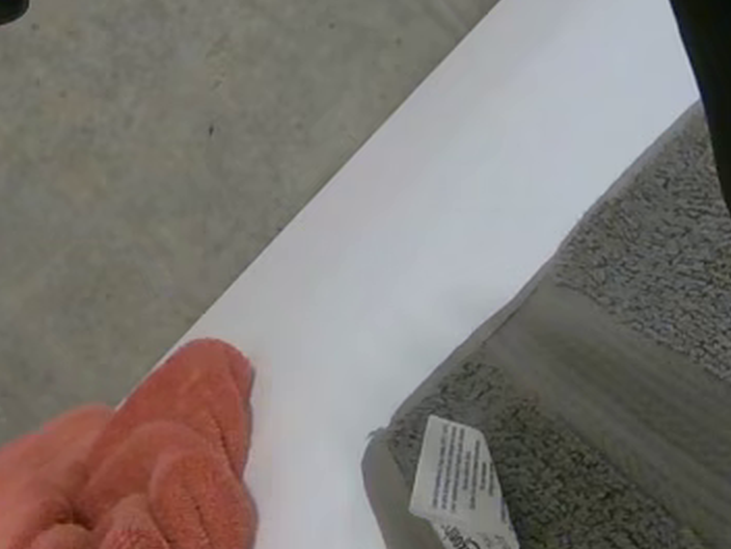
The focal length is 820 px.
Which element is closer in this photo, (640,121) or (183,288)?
(640,121)

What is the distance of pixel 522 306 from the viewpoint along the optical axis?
0.320 meters

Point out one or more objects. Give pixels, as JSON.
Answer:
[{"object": "white label", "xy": [466, 500]}]

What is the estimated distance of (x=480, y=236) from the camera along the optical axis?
1.282 feet

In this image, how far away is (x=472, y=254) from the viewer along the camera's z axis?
0.386 metres

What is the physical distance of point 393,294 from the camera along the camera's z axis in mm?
419

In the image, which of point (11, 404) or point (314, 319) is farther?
point (11, 404)

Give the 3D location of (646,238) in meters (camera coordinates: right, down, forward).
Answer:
(0.100, -0.013, 0.298)

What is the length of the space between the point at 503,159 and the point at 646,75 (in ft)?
0.278

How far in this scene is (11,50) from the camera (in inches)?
23.18

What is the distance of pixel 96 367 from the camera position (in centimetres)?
66.7

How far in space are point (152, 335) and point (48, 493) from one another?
26.6cm

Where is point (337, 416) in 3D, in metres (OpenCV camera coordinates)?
(-0.013, 0.063, 0.371)

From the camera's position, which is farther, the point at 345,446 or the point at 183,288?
the point at 183,288

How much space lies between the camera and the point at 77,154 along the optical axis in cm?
62.1

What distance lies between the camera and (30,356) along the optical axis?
0.650 meters

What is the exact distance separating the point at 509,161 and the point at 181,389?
0.213 meters

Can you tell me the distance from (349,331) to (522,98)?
0.571 ft
